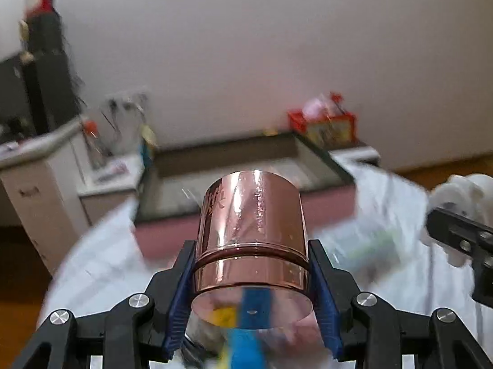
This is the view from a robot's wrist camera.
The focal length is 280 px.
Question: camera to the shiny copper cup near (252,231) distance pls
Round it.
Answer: Around 4 in.

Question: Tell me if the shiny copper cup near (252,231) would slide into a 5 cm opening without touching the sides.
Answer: Yep.

